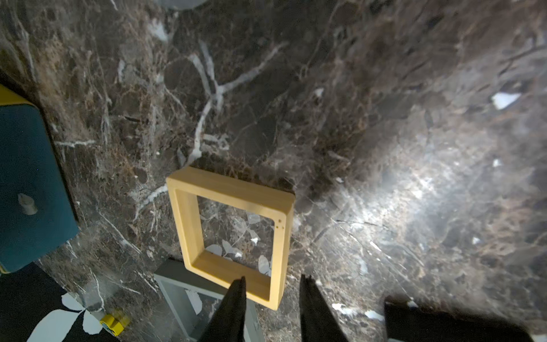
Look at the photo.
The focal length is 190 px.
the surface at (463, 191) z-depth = 3.5 inches.
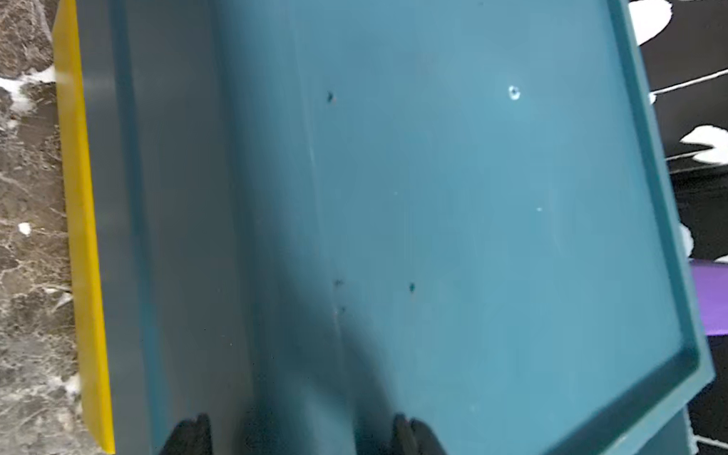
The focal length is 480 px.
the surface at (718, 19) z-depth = 15.9 inches.
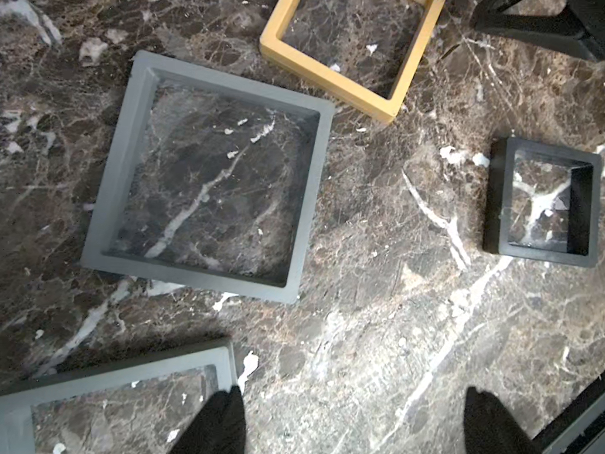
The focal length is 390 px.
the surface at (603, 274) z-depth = 9.8 inches.
